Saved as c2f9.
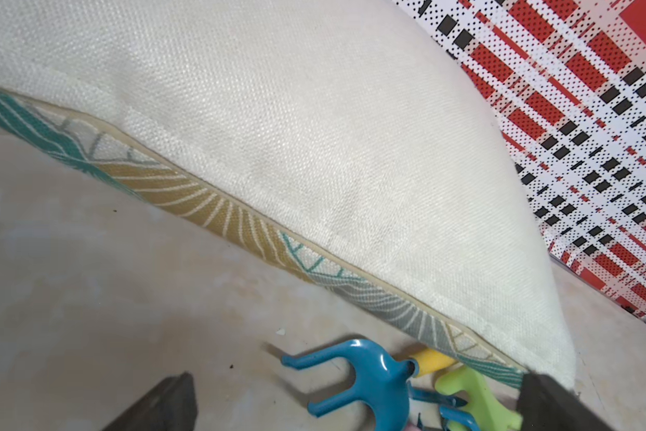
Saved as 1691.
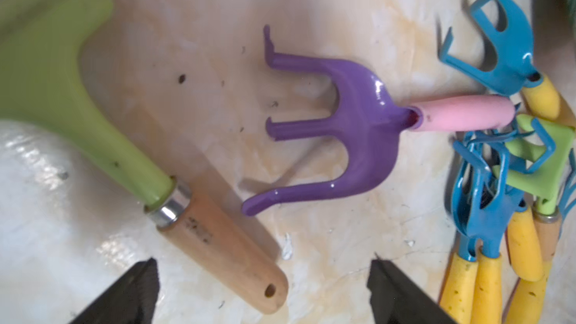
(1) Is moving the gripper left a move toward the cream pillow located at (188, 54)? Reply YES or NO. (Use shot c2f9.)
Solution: YES
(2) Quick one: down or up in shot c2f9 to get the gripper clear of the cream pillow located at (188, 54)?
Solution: down
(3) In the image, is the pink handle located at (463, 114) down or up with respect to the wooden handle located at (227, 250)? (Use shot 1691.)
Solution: up
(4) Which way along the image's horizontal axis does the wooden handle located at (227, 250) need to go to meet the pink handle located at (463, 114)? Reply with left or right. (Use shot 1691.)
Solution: right
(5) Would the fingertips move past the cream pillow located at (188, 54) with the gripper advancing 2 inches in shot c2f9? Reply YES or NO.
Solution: NO
